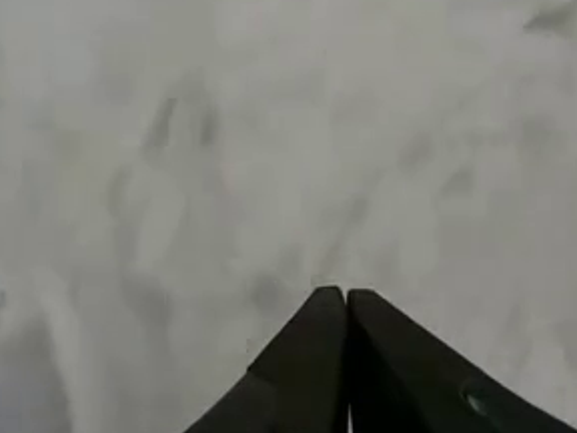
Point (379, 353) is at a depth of 8 cm.
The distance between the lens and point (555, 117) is 18 cm.
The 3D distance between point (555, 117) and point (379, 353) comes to 13 cm.
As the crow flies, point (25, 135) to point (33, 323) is 5 cm.
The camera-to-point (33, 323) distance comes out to 16 cm.
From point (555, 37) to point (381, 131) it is 6 cm.
